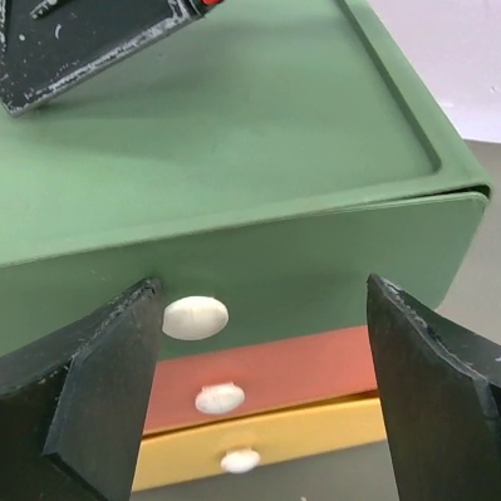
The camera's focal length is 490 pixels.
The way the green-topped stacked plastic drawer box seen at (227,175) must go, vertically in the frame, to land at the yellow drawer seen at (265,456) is down.
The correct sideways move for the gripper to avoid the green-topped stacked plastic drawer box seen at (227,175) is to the right.
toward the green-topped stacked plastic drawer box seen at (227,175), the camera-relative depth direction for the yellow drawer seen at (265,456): closer
